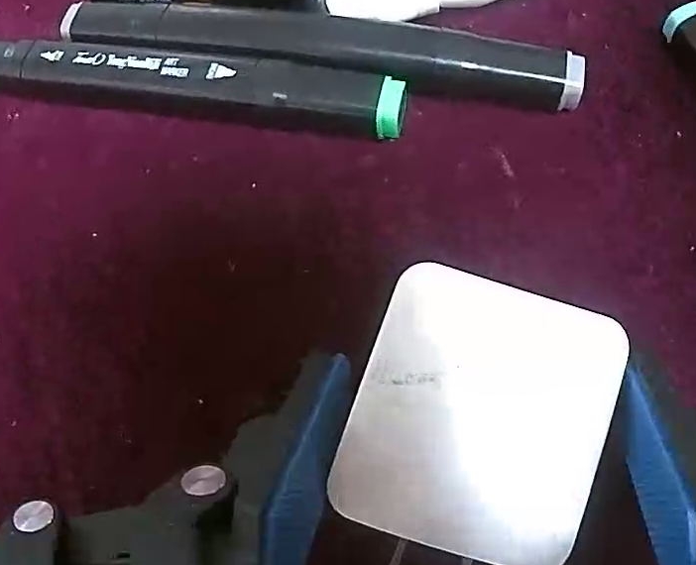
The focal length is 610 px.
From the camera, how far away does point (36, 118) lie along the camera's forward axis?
6.25 inches

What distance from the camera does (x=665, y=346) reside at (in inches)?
4.82

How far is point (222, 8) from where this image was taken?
0.145 meters

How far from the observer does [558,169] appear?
13.6 cm

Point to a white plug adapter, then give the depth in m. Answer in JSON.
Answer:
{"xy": [478, 432], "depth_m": 0.101}

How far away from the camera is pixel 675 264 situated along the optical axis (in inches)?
5.00

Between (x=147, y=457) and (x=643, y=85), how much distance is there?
0.502ft

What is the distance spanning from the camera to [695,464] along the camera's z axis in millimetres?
75

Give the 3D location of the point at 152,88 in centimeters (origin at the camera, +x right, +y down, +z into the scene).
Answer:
(-5.0, -4.6, 14.1)

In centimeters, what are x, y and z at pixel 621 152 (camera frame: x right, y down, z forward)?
(6.6, -3.1, 13.6)

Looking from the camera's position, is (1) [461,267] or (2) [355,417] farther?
(1) [461,267]

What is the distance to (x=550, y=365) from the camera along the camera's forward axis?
10.1 cm

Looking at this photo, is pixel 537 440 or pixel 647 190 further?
pixel 647 190

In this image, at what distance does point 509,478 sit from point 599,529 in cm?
3.6

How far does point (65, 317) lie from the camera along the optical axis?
0.463ft

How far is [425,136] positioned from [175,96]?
0.062 metres

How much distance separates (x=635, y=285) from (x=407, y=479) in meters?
0.069

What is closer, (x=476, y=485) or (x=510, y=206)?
(x=476, y=485)
